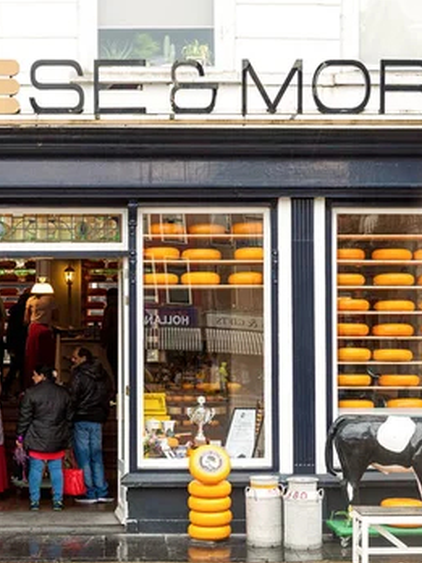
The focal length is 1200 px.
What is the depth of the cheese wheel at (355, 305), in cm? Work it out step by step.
Edge pixels: (337, 303), (370, 304)
Real size ≈ 33.4 cm
Size in pixels = √((370 - 337)² + (304 - 303)²) = 33 px
Distance = focal length · real size / size in pixels = 1200 · 33.4 / 33 = 1214.5 cm
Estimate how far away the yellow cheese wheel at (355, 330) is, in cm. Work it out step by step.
Edge pixels: (337, 329), (369, 330)
Real size ≈ 32.8 cm
Size in pixels = √((369 - 337)² + (330 - 329)²) = 32 px
Distance = focal length · real size / size in pixels = 1200 · 32.8 / 32 = 1230.0 cm
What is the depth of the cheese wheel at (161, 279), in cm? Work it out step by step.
Edge pixels: (143, 279), (178, 279)
Real size ≈ 35.9 cm
Size in pixels = 178 - 143 = 35 px
Distance = focal length · real size / size in pixels = 1200 · 35.9 / 35 = 1230.9 cm
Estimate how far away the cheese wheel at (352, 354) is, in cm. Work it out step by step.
Edge pixels: (337, 354), (371, 354)
Real size ≈ 34.6 cm
Size in pixels = 371 - 337 = 34 px
Distance = focal length · real size / size in pixels = 1200 · 34.6 / 34 = 1221.2 cm
